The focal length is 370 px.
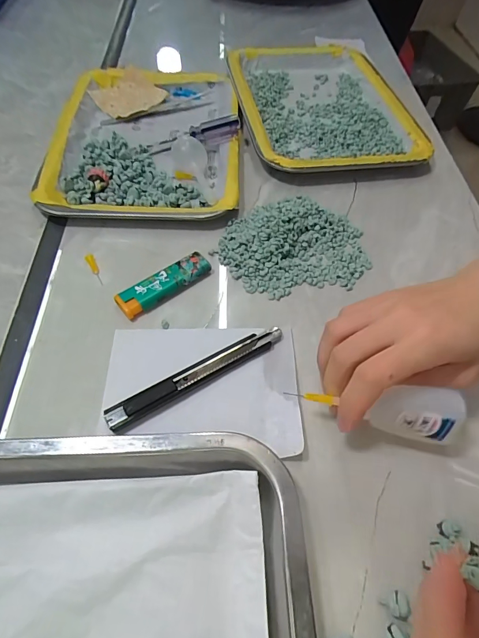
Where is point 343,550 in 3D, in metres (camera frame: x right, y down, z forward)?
(0.059, 0.131, 0.213)

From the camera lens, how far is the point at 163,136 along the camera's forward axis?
1.395 feet

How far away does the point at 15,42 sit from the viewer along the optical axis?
1.880 feet

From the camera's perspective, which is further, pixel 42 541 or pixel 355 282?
pixel 355 282

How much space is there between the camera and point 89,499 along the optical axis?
21.1cm

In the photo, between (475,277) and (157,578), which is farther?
(475,277)

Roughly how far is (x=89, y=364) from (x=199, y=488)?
0.12 meters

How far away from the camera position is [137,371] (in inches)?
10.32

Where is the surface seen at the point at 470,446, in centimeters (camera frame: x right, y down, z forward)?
(15.2, 8.4, 24.7)

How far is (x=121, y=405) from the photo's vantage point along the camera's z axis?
24.5cm

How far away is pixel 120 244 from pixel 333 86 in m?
0.40

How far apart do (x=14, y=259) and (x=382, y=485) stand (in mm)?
333

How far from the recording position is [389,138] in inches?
17.25

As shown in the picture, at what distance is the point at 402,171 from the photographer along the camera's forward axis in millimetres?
405

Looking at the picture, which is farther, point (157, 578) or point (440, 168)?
point (440, 168)

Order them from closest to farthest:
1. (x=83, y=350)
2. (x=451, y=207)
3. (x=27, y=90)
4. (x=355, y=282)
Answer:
(x=83, y=350), (x=355, y=282), (x=451, y=207), (x=27, y=90)

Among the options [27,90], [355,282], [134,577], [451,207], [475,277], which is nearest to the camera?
[134,577]

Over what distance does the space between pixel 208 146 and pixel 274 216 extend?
142 mm

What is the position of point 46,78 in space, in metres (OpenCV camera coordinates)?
(-0.262, -0.327, 0.508)

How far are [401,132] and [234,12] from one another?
0.52m

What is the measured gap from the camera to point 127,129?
43.6 centimetres

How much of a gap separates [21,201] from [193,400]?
10.62 inches

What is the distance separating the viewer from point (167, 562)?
0.20 metres
